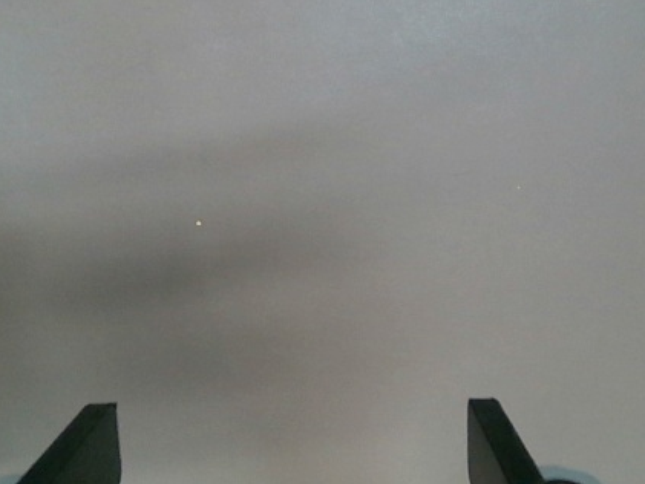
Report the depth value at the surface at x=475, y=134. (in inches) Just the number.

21.6

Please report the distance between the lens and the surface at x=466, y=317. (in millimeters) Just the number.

604

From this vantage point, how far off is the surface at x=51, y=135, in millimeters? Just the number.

564

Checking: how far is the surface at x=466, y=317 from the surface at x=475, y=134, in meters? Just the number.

0.186

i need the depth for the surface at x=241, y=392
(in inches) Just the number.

25.1

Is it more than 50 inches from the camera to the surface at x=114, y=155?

nope

